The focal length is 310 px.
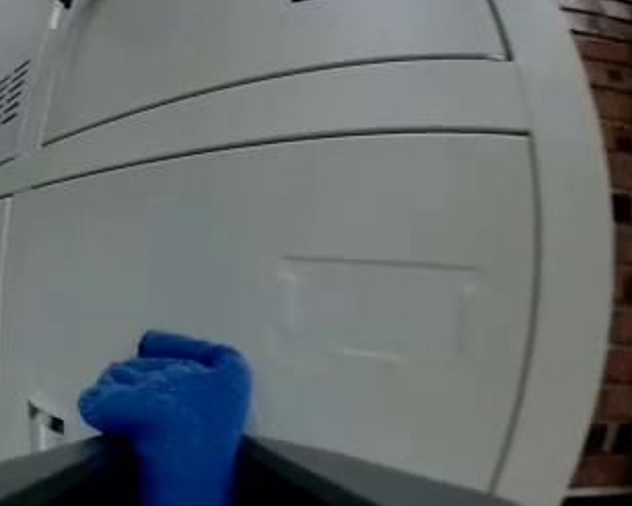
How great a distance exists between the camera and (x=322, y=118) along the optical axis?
0.12m

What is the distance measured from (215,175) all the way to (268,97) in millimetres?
40

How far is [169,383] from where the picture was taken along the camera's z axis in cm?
7.9

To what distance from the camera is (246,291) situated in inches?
4.62

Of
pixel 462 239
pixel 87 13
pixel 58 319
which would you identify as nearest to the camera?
pixel 462 239

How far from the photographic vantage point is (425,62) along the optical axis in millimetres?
119

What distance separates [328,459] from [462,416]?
2.06 inches

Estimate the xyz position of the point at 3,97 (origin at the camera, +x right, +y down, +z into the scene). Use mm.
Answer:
(-266, -162, 176)

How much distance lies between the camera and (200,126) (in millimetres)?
130

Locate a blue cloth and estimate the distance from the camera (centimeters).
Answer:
(173,447), 6.9 centimeters

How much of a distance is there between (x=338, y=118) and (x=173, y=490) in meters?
0.14

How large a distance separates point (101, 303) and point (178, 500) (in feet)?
0.34

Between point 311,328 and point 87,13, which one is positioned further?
point 87,13

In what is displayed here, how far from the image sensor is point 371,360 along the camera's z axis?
0.11m

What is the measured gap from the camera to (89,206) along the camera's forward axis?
13.6 cm

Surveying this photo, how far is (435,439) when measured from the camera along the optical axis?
0.333 ft

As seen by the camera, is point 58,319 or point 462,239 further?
point 58,319

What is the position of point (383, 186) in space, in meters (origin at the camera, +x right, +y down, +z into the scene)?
(0.024, -0.023, 0.115)
